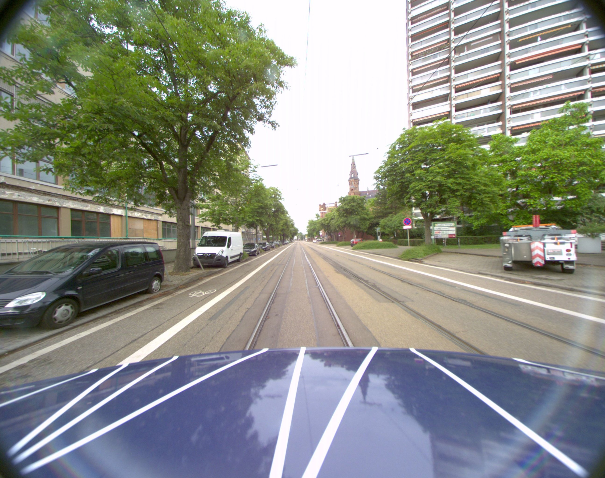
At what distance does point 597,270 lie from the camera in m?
8.64

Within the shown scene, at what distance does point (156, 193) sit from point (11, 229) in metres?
16.9

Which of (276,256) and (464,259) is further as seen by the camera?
(276,256)

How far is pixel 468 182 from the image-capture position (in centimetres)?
1604

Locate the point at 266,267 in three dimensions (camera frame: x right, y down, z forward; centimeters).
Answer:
(-237, 164, 1349)

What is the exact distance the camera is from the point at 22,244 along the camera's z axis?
1437 centimetres

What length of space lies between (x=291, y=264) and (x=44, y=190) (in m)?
19.2

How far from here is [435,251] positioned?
17.4 m

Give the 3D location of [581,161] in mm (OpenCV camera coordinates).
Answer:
(22415, -6433, 17145)

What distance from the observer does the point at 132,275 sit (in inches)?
247

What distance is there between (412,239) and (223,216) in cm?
2856

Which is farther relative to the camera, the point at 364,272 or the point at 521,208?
the point at 521,208

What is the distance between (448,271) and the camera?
10.4 m

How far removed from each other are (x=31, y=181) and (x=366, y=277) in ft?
76.3

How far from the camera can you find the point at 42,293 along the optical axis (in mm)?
4193

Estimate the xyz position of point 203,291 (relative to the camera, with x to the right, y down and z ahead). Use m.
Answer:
(-3.64, 1.81, 7.69)

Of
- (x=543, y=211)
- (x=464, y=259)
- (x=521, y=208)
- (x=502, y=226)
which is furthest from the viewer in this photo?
(x=502, y=226)

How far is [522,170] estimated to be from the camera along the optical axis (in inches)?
764

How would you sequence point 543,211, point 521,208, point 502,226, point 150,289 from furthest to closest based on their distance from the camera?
point 502,226 → point 521,208 → point 543,211 → point 150,289

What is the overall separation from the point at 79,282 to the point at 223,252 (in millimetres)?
8632

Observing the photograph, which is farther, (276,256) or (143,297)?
(276,256)

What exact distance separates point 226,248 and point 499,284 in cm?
1354

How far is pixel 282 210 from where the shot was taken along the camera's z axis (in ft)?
127
